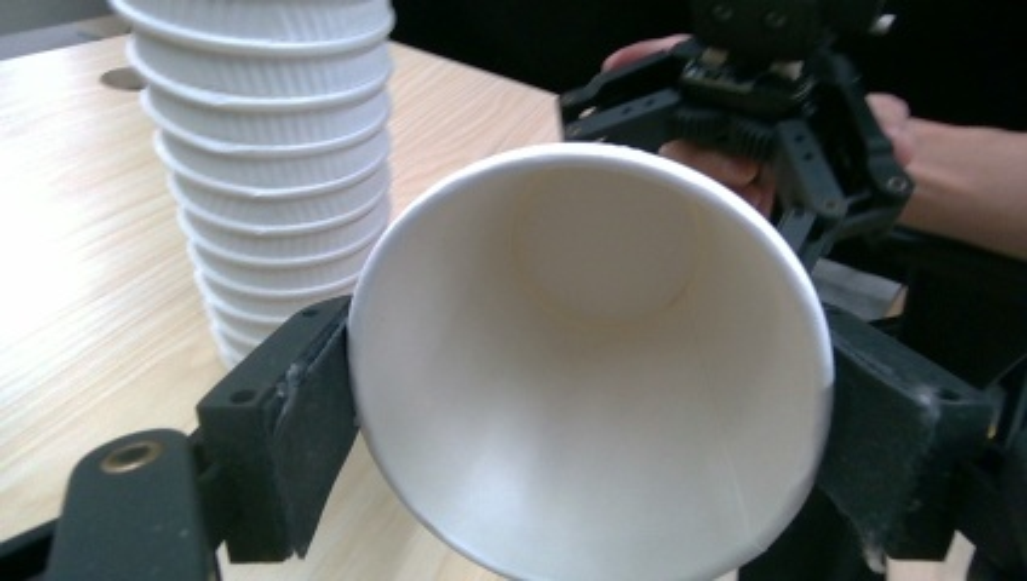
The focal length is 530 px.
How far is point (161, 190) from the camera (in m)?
0.328
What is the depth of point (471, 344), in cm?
11.0
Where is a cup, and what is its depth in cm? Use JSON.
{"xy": [589, 344], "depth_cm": 13.2}
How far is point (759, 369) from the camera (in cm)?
8.8
